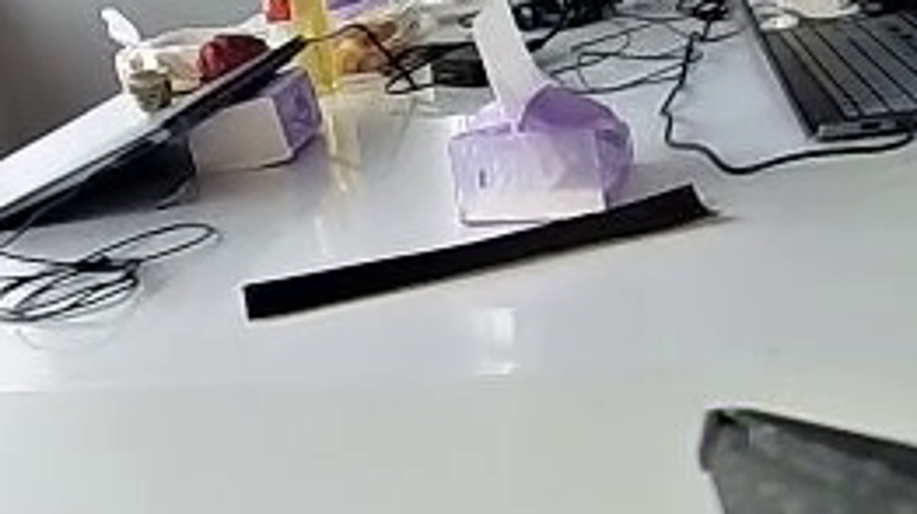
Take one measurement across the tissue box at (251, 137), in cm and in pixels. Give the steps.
Real size ≈ 12.9 cm
Edge pixels: (197, 169), (315, 101)
Size in the image = √((315 − 197)² + (169 − 101)²) = 136 px
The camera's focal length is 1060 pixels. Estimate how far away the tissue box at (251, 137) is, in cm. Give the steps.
Depth = focal length × real size ÷ size in the image = 1060 × 12.9 ÷ 136 = 100.5 cm
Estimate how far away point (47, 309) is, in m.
0.72
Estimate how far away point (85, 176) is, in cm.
85.9
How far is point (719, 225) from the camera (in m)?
0.63
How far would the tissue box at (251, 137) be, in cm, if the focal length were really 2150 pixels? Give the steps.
Depth = focal length × real size ÷ size in the image = 2150 × 12.9 ÷ 136 = 203.9 cm
